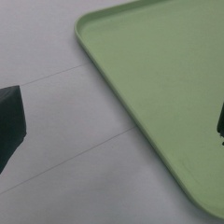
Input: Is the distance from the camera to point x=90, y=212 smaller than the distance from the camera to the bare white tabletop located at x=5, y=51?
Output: yep
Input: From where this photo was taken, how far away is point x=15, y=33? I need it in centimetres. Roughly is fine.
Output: 25 cm
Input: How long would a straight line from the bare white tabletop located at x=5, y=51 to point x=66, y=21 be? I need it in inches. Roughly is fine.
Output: 4 in
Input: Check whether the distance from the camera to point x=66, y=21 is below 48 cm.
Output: yep
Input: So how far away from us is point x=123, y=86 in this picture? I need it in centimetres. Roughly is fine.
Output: 23 cm
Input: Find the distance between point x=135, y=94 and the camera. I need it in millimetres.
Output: 229 mm
